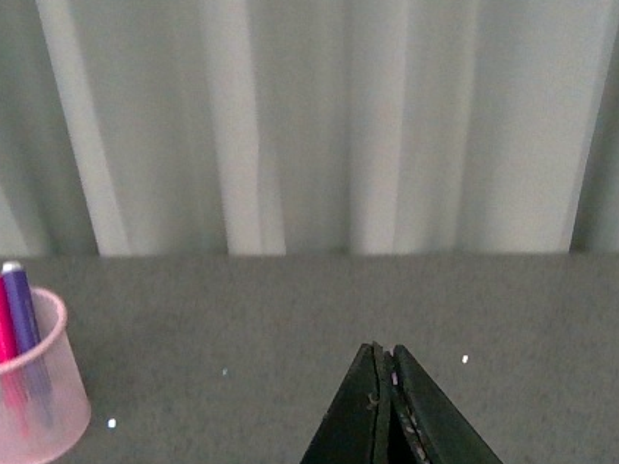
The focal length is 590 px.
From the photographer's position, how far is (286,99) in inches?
22.65

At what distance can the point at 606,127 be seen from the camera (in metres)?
0.604

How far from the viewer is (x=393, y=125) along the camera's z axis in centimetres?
56.4

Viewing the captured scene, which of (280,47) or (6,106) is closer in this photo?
(280,47)

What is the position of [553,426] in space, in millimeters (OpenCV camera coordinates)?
(182, 145, 430)

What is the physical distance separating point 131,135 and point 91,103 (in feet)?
0.175

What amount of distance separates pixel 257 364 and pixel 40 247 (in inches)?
12.98

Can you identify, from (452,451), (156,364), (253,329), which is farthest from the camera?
(253,329)

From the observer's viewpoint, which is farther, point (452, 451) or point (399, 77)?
point (399, 77)

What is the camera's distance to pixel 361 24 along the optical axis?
534mm

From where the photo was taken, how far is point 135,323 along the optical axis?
54.7 cm

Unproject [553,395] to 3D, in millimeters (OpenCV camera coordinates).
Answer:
(193, 129, 455)

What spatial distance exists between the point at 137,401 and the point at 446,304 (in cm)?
29.2

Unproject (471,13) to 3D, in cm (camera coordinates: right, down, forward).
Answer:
(15.2, -20.5, 54.4)

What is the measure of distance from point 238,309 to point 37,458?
0.213 m

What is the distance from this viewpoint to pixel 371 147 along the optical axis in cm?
58.7

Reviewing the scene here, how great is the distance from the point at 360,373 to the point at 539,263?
0.572 m

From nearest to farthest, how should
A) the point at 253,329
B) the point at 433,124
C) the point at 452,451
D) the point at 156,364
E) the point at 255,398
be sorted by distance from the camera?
the point at 452,451, the point at 255,398, the point at 156,364, the point at 253,329, the point at 433,124

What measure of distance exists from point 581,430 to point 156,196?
1.517 ft

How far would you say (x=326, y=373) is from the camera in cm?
48.5

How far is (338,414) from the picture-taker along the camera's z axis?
79 millimetres

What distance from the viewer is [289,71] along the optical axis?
1.852ft

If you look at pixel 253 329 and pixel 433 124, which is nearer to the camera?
pixel 253 329
